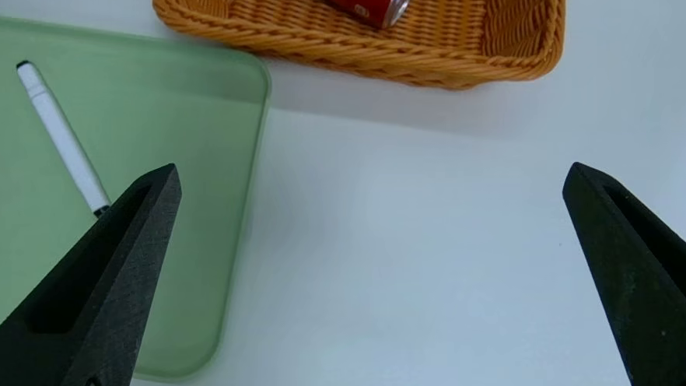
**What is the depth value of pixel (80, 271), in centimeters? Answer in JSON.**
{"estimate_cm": 8.3}

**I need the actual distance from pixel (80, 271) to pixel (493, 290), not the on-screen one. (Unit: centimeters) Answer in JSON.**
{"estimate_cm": 35.5}

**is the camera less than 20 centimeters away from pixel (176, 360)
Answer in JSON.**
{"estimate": false}

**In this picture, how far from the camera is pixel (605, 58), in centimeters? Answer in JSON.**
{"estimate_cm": 46.7}

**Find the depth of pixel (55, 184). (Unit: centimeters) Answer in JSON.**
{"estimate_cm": 39.4}

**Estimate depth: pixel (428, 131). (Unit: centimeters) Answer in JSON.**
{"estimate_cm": 43.2}

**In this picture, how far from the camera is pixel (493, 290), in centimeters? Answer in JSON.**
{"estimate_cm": 39.4}

